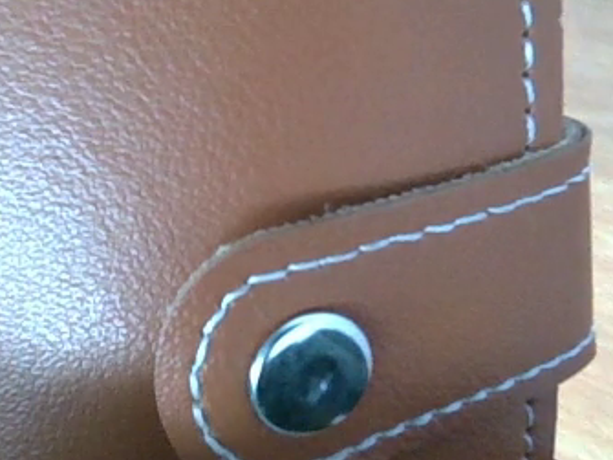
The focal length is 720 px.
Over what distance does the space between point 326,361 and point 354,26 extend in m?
0.03

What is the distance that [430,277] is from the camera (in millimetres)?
62

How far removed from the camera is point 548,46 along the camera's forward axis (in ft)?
0.21

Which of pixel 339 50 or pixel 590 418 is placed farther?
pixel 590 418

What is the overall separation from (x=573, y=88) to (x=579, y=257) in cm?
30.0

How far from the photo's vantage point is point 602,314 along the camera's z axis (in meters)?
0.31

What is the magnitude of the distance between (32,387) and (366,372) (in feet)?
0.09

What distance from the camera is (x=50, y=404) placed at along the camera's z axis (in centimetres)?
6.0

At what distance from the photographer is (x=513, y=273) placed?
66mm

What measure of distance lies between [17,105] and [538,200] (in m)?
0.04

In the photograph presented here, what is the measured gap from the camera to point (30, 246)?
0.185ft

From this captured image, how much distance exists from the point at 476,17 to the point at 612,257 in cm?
28.3

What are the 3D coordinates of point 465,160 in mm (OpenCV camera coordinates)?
(14, -6, 64)

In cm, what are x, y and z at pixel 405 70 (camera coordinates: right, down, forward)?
(0.8, -1.3, 5.9)

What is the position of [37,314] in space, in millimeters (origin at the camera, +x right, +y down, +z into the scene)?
(-22, 7, 58)

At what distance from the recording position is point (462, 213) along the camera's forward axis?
6.2 cm

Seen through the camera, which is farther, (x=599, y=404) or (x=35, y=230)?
(x=599, y=404)

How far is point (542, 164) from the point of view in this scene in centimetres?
6.6

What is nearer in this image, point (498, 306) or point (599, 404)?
point (498, 306)

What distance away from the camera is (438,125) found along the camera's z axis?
0.06 metres
